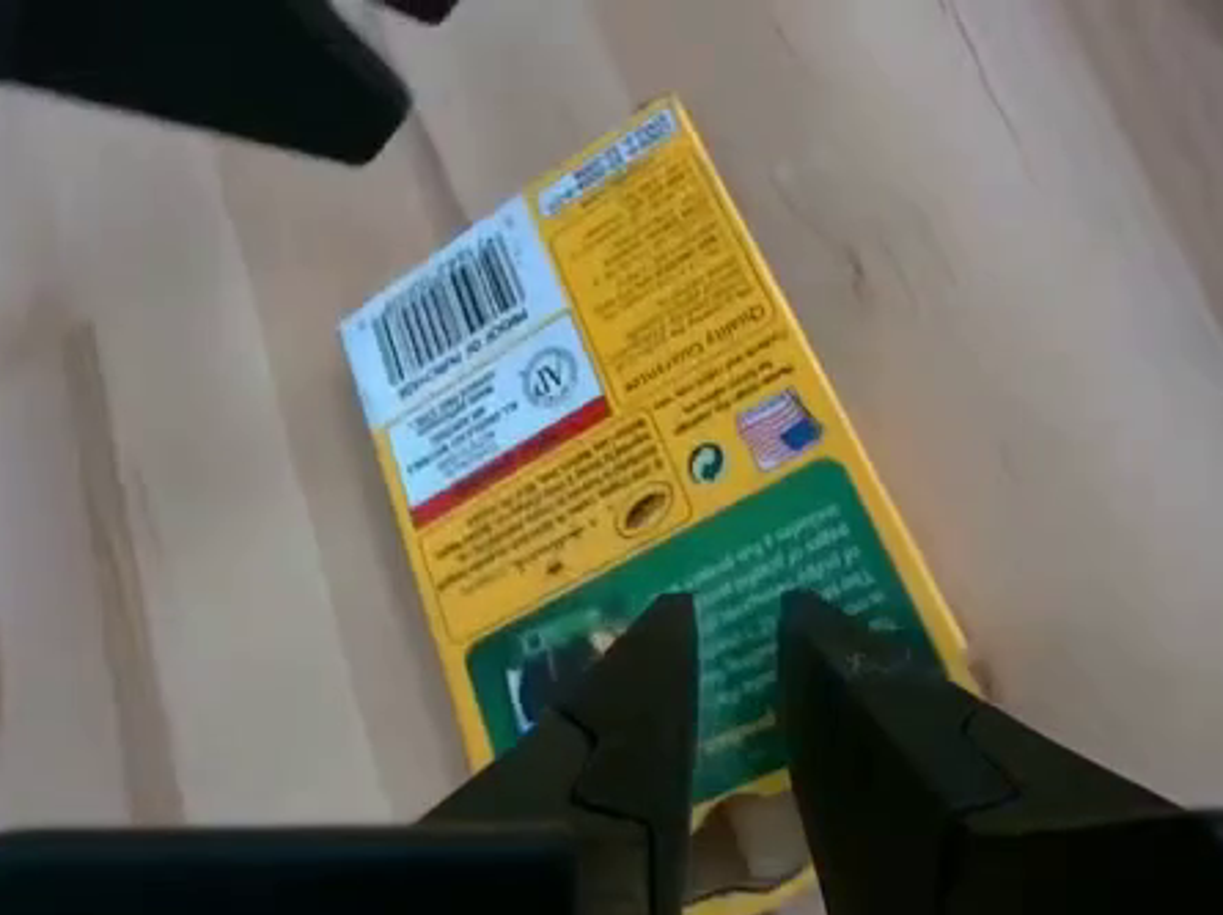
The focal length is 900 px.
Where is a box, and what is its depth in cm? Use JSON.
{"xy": [625, 465], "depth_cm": 13.0}
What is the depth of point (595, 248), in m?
0.140
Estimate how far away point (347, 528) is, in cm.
16.1
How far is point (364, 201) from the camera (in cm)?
17.7
